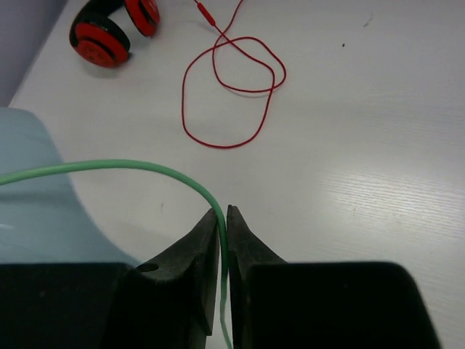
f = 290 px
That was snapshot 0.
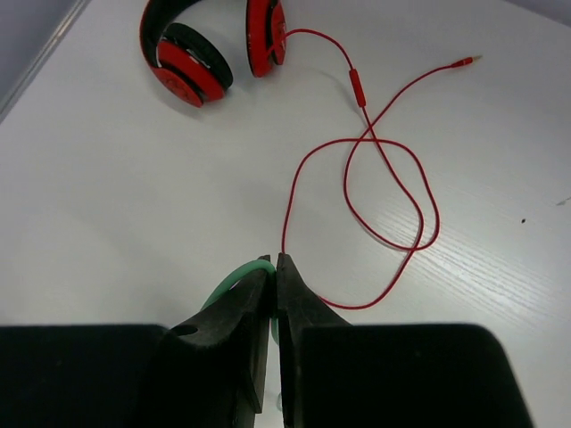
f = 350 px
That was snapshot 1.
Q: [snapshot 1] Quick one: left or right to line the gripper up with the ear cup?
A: Left.
